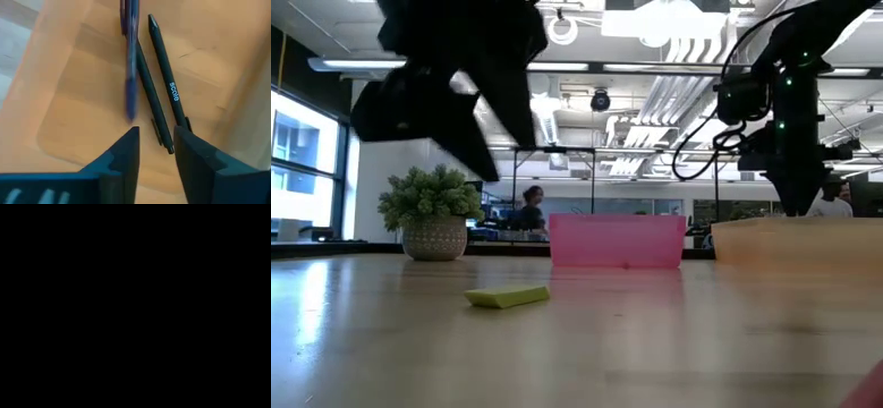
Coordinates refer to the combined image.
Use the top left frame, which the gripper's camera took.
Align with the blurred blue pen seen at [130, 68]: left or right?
left
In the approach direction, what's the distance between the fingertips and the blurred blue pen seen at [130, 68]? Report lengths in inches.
3.1
